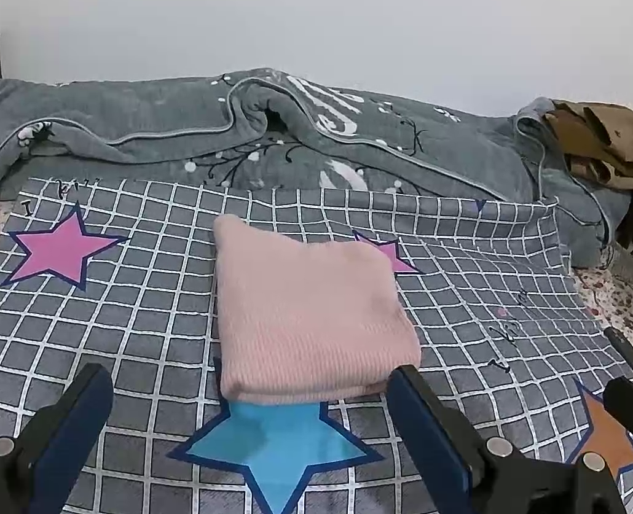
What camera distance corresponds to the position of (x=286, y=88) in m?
0.62

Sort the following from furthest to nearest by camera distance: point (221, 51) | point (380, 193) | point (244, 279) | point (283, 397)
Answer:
1. point (221, 51)
2. point (380, 193)
3. point (244, 279)
4. point (283, 397)

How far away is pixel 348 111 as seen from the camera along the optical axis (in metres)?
0.74

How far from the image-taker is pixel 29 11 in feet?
2.25

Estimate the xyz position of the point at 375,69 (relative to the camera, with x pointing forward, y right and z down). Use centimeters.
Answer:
(91.6, 17.5, -49.7)

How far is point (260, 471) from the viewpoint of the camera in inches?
10.42

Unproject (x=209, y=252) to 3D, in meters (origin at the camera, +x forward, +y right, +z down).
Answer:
(0.501, -0.146, -0.007)

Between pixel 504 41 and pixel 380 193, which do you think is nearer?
pixel 380 193

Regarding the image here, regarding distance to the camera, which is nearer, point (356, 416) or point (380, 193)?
point (356, 416)

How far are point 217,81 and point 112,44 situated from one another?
437mm

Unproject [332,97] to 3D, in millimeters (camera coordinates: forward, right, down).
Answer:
(752, 44, -335)

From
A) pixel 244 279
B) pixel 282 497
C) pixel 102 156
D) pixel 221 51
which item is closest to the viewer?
pixel 282 497

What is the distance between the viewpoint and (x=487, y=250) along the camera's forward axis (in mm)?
666

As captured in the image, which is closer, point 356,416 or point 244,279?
point 356,416

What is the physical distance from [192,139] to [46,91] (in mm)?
364

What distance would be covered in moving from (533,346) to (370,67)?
2.579 feet

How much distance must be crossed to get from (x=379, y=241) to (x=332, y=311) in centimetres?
27.2

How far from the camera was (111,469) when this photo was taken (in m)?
0.24

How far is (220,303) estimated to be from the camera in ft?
1.16

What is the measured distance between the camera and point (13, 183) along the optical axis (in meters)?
0.50

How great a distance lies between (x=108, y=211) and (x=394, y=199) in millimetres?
472

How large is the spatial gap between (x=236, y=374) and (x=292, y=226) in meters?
0.34

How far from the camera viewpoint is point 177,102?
0.63 metres
